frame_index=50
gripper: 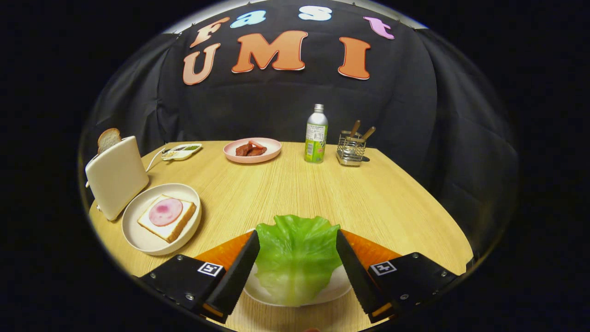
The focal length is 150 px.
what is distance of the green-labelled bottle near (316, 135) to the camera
Around 438 mm.
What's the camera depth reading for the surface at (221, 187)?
Around 328 mm.
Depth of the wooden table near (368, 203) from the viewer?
Around 301 mm.
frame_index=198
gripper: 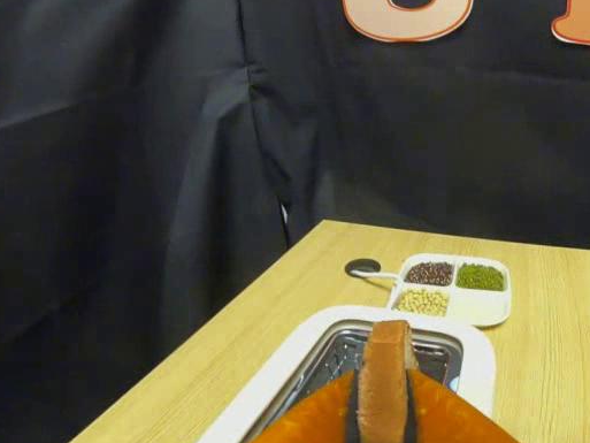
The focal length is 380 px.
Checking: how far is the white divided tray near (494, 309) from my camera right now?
Around 407 mm.
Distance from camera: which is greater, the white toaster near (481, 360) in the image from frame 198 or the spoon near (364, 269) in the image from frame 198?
The spoon.
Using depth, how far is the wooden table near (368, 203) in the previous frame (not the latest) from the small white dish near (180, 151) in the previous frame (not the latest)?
Around 687 mm.
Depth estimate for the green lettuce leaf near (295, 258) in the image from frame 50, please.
Around 161 mm.
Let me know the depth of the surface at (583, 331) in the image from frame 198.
Around 346 mm.
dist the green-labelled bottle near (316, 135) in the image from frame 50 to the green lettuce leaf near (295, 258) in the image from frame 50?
Around 376 mm.
